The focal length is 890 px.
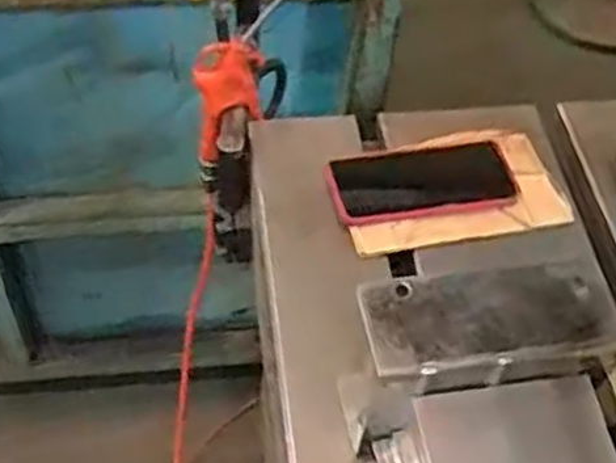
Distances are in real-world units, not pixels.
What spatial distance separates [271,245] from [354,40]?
422 mm

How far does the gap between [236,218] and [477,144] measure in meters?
0.247

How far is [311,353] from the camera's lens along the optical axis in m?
0.884

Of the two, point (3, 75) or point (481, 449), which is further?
point (3, 75)

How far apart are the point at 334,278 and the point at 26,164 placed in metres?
0.648

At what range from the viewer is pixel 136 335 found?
66.71 inches

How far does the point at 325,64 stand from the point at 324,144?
1.294 ft

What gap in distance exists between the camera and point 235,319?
1.734m

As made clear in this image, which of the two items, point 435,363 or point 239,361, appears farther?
point 239,361

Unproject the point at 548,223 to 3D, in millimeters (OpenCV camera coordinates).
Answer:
(211, -6, 811)

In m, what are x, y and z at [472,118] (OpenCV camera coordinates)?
(0.160, -0.110, 0.899)

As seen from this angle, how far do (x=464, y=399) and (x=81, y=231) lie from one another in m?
0.884

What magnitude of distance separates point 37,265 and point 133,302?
237mm

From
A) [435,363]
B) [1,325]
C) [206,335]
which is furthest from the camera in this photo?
[206,335]

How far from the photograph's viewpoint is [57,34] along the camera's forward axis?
1092 millimetres

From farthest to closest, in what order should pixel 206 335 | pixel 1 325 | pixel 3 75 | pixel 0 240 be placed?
pixel 206 335 > pixel 1 325 > pixel 0 240 > pixel 3 75

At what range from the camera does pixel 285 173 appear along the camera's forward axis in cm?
83.6

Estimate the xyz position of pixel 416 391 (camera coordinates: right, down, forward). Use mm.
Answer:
(70, 105, 584)

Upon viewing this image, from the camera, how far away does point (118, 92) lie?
1224 mm

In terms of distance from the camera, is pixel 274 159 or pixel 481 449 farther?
pixel 274 159

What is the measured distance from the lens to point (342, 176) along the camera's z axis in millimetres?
845

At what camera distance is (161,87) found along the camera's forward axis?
4.027 ft

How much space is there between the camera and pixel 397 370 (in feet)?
1.861
